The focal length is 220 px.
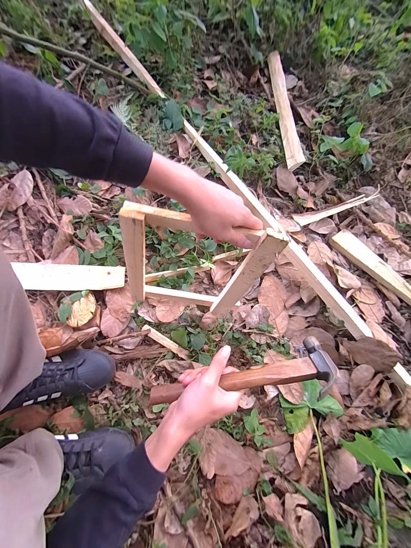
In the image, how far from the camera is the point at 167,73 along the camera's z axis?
0.81 meters

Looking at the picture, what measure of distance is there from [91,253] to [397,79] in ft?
3.95

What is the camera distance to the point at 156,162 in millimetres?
238

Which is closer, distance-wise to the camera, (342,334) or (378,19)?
(342,334)

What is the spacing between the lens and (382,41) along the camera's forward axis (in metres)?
0.94

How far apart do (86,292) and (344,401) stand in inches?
27.80

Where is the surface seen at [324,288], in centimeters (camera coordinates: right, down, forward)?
(32.2, 3.8, 59.8)

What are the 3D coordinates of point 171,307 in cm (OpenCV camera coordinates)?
(-9.4, 9.4, 61.6)

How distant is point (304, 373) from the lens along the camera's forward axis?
12.81 inches

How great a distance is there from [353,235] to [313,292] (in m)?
0.27

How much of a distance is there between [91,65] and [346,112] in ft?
3.08

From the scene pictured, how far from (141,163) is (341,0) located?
153.3 centimetres

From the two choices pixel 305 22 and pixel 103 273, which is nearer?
pixel 103 273

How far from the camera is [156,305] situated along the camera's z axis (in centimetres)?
61.0

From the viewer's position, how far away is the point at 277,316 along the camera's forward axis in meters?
0.63

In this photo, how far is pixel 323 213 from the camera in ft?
2.47

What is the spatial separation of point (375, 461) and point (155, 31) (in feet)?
4.09

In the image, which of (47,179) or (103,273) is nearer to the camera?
(103,273)

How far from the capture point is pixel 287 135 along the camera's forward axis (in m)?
0.77

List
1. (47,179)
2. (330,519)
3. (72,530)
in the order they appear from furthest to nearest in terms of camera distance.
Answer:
1. (47,179)
2. (330,519)
3. (72,530)

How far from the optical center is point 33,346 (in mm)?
341

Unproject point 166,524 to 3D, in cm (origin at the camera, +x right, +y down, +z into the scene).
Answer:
(-7.2, 46.7, 41.0)

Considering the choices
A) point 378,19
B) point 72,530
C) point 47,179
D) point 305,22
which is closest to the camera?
point 72,530
